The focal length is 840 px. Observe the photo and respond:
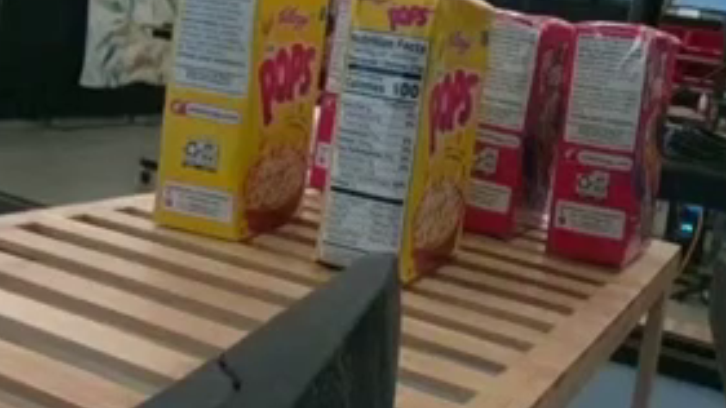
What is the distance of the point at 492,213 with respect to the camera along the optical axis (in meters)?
0.448

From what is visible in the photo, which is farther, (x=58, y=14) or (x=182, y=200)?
(x=58, y=14)

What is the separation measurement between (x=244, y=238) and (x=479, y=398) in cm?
17.2

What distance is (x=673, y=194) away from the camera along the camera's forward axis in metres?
1.135

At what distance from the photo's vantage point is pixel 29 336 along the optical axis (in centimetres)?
26.1

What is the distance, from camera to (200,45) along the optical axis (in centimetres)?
37.3

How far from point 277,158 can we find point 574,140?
0.147 metres

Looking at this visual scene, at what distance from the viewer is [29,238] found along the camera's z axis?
1.171 ft

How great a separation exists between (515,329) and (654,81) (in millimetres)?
169

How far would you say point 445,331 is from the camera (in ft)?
0.266

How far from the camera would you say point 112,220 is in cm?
39.4

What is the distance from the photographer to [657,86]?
41.2cm

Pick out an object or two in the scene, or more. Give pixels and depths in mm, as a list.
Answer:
- shelf [114, 313]: 284 mm

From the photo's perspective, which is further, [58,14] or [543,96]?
[58,14]

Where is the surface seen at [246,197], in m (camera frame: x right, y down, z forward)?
(-0.050, -0.004, 0.386)

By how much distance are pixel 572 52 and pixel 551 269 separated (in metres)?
0.109

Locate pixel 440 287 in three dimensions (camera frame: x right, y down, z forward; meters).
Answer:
(0.033, 0.034, 0.350)
